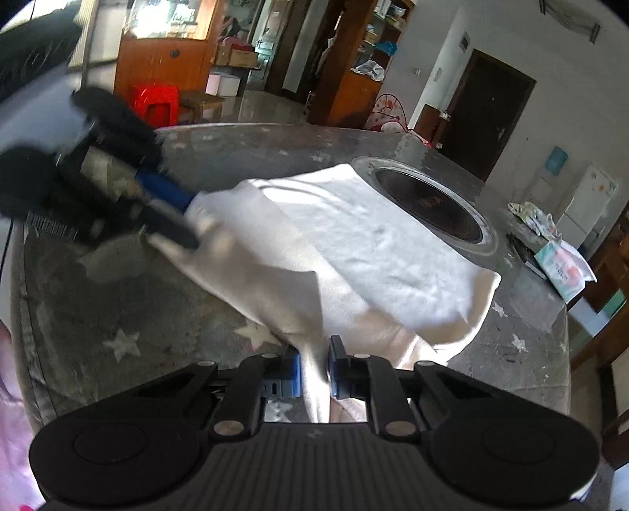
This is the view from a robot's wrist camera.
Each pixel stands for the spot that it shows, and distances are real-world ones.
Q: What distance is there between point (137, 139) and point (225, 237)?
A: About 3.9 inches.
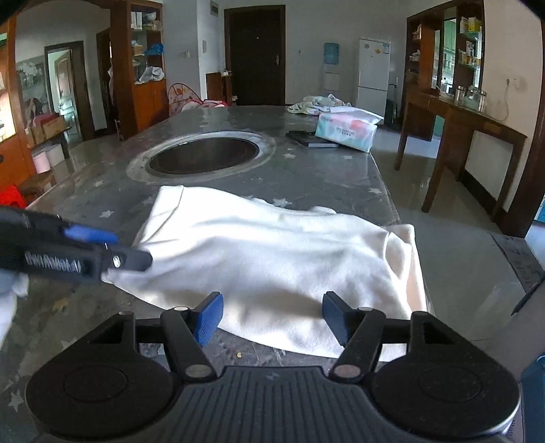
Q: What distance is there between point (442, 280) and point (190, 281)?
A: About 51.0 inches.
